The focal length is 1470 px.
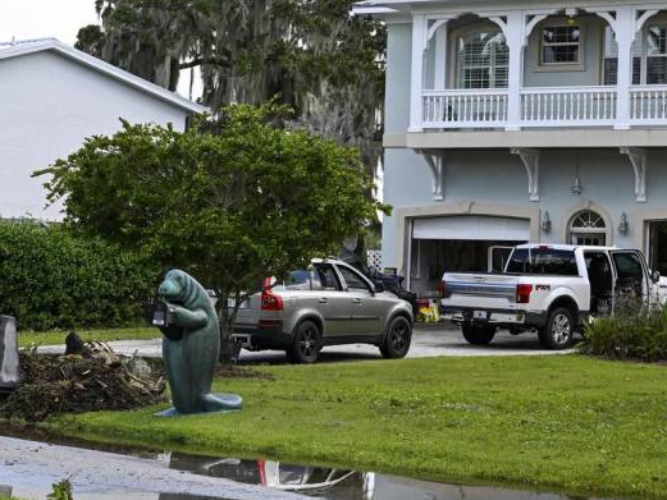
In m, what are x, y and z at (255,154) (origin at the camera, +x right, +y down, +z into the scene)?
(-1.01, -1.24, 18.91)

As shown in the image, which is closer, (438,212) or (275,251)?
(275,251)

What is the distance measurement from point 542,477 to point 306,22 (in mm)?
36650

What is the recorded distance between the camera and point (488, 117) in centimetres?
3257

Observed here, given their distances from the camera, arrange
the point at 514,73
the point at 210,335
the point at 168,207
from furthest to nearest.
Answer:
the point at 514,73, the point at 168,207, the point at 210,335

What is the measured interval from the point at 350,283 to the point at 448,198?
11.5 m

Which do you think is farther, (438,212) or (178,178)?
(438,212)

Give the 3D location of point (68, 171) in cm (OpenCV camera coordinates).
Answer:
(-348, -103, 1915)

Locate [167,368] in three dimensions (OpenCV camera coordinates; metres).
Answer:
(-1.69, 1.21, 14.81)

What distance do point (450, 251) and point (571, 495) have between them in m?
24.2

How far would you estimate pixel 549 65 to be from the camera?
109ft

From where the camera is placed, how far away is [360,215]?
19339 mm

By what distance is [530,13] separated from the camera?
106 feet

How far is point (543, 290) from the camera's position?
26.0m

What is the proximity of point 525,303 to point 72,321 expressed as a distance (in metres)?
8.81

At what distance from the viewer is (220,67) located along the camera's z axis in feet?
159

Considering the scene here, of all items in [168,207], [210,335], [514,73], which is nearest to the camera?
[210,335]

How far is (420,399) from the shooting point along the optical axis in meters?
16.4

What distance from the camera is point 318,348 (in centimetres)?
2212

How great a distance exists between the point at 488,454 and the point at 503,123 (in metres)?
20.0

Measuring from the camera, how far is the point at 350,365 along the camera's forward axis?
71.2 ft

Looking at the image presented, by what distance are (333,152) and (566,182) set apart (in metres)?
14.6

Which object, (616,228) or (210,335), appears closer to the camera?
(210,335)
